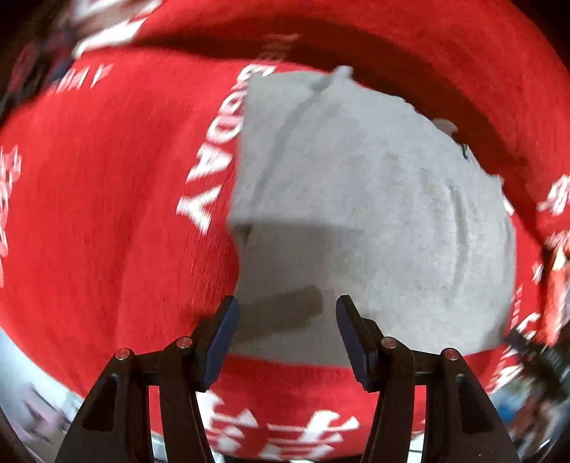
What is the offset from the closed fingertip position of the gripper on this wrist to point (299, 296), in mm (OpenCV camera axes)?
(9, 3, 16)

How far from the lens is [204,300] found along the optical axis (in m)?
0.153

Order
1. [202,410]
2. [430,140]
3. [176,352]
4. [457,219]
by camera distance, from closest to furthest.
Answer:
[176,352] → [202,410] → [457,219] → [430,140]

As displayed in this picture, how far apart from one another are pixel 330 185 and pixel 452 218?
5.60 inches

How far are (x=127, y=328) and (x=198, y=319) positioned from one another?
8.0cm

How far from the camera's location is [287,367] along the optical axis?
0.156 meters

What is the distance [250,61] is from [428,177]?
0.244 m

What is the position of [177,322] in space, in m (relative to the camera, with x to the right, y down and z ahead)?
(-0.086, 0.064, 0.150)

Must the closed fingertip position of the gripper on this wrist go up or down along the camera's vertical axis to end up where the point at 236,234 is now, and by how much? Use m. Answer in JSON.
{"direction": "up", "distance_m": 0.039}

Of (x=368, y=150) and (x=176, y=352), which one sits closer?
(x=176, y=352)

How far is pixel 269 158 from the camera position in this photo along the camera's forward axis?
149mm

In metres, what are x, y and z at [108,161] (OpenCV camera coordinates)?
(-0.169, -0.076, 0.148)

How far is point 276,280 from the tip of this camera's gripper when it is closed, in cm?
1.8

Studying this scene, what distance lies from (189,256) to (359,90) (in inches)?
9.53

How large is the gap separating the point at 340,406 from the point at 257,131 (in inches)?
10.10

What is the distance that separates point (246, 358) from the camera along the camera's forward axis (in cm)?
15.2

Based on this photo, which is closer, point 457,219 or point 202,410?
point 202,410

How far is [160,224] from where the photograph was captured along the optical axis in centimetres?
16.3

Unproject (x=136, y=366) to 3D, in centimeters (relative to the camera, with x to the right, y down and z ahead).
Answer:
(-5.8, 4.8, 6.0)

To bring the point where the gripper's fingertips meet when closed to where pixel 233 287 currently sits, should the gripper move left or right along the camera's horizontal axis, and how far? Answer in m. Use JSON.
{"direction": "left", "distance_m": 0.038}

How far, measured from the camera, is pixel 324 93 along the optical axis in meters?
0.181

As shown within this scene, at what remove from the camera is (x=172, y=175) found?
17.1 cm

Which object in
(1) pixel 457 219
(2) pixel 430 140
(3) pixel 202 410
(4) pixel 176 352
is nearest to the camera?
(4) pixel 176 352

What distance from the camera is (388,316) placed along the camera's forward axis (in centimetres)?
16.2

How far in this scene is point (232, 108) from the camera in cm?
18.2

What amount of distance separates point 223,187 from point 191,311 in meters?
0.100

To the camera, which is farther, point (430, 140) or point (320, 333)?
point (430, 140)
